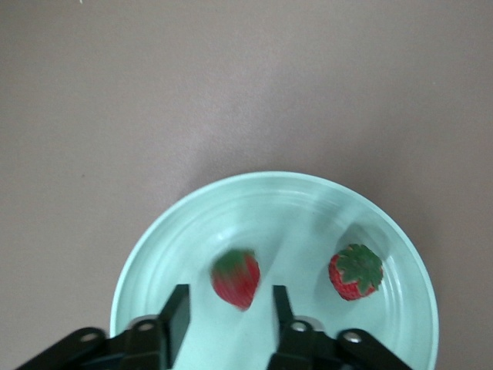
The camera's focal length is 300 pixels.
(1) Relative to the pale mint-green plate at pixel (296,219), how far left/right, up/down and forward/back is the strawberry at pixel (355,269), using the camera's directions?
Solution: right by 3.3 centimeters / down by 2.8 centimeters / back by 1.6 centimeters
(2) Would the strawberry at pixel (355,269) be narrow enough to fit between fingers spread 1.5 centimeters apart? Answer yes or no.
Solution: no
